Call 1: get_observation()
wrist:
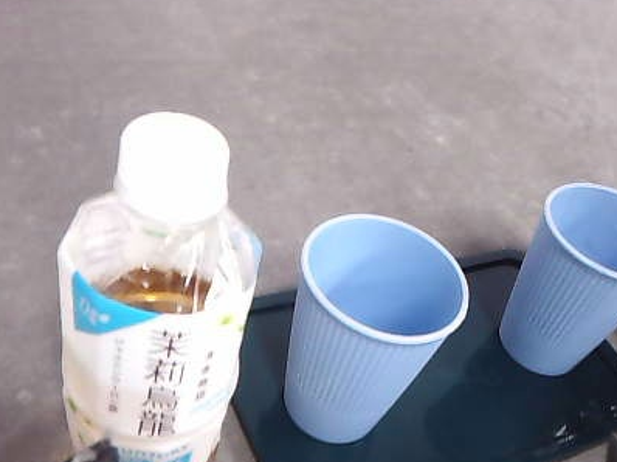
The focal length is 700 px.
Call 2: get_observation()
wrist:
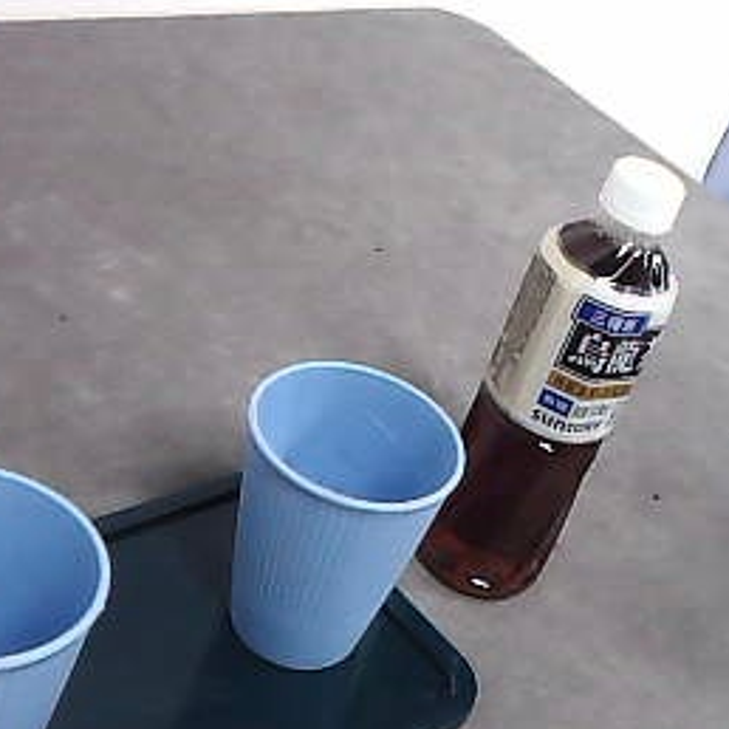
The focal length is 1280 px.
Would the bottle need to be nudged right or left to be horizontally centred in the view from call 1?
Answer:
right
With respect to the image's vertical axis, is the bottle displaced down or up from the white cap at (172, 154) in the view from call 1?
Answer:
down
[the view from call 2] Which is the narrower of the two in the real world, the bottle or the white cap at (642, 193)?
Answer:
white cap
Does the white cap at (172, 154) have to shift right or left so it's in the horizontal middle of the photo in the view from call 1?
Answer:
right
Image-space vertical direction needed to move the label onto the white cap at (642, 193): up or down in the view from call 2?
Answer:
up
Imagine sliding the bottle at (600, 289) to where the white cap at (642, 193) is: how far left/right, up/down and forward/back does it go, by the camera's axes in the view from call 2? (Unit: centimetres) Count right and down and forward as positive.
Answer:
1.5, -3.5, -0.9
